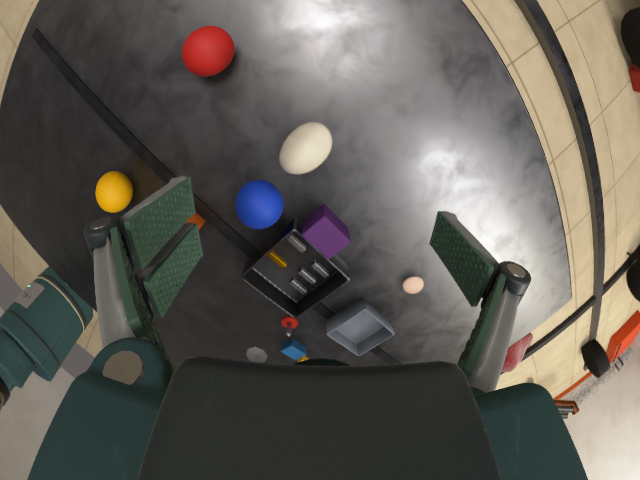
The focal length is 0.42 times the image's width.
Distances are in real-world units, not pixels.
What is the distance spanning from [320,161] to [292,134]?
0.05 metres

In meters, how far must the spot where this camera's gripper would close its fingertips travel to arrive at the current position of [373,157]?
0.22

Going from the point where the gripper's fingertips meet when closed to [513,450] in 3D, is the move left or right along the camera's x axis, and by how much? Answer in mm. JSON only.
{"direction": "right", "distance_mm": 36}

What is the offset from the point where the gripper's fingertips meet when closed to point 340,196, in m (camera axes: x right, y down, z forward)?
(0.032, -0.050, 0.206)

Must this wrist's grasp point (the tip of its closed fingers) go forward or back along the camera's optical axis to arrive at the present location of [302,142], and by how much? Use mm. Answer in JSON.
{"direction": "forward", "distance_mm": 118}

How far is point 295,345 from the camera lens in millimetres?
524

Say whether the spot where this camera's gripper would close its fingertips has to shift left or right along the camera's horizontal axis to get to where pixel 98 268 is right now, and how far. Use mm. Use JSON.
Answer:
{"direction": "left", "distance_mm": 82}

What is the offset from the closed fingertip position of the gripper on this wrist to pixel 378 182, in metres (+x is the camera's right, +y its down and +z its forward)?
(0.086, -0.069, 0.194)

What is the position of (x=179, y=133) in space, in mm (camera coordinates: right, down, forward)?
(-201, -152, 329)

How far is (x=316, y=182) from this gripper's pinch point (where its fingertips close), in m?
0.21

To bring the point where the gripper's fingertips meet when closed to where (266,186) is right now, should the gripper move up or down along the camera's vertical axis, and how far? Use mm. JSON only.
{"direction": "up", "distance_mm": 56}

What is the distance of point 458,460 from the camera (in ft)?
0.05

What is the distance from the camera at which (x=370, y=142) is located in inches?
13.44

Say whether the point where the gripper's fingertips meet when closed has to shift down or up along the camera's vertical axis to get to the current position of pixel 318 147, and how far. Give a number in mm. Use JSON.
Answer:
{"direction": "up", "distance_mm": 94}

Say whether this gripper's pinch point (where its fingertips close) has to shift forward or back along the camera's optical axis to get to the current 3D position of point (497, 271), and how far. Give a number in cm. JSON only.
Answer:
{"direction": "back", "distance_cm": 6.2}

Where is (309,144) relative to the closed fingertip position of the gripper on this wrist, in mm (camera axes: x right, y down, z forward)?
(-9, -96, 118)

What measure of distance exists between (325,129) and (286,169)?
0.07 m

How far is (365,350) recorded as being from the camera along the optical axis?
0.50 m

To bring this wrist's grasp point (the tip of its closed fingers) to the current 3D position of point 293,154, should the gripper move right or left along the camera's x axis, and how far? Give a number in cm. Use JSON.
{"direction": "left", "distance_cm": 2.8}
